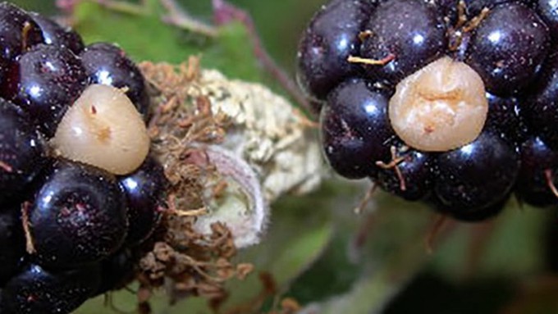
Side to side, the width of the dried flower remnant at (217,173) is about 0.009m.
